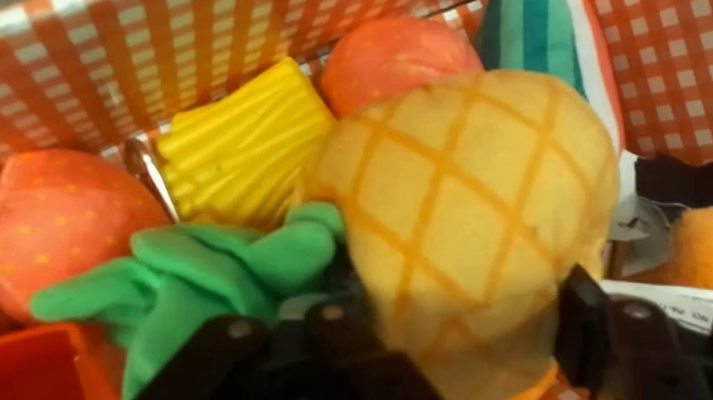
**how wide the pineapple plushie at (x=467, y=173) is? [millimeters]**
69 mm

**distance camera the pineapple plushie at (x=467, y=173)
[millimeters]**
138 mm

